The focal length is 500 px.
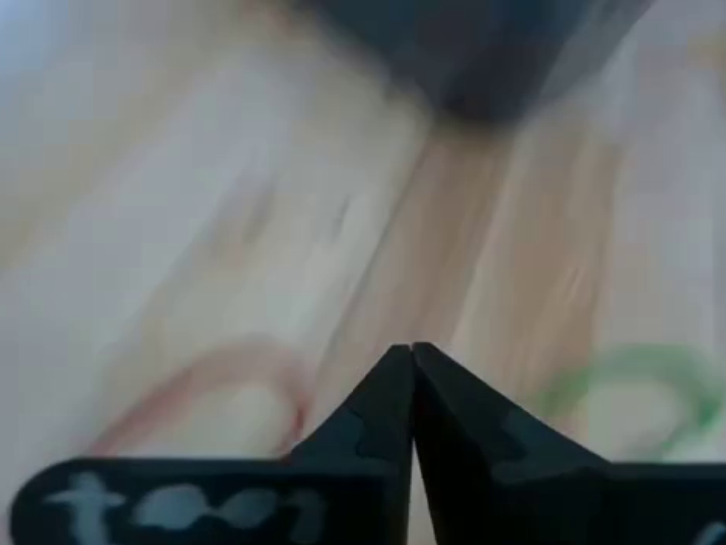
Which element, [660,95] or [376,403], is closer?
[376,403]

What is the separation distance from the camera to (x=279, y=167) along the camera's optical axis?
0.184 m

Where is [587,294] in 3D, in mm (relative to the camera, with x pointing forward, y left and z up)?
(171, -77, -8)

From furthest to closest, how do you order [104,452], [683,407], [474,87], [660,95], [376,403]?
[660,95] > [474,87] > [683,407] > [104,452] > [376,403]

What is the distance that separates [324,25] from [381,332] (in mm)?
157

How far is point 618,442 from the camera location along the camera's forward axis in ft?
0.473

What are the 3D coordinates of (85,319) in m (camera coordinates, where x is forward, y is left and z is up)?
(0.143, 0.079, -0.014)

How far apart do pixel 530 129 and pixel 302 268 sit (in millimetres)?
121

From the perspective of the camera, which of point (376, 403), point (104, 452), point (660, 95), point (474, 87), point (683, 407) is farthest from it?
point (660, 95)

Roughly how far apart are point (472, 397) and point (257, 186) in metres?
0.124

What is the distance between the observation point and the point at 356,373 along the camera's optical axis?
5.71 inches

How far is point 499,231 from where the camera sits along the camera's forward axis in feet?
0.594

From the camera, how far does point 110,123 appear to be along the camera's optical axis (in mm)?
185

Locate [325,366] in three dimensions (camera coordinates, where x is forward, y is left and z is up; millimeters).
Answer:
(145, 11, -27)

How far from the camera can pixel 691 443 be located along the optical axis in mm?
147

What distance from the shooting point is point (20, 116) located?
7.13 inches

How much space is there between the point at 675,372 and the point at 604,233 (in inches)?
2.21

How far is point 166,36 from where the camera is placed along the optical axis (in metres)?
0.216

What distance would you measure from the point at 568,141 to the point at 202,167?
0.493 ft

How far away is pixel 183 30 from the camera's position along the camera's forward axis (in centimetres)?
22.0

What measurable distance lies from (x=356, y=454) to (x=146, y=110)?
17.5cm

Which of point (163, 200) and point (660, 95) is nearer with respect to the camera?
point (163, 200)

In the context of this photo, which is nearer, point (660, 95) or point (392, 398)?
point (392, 398)
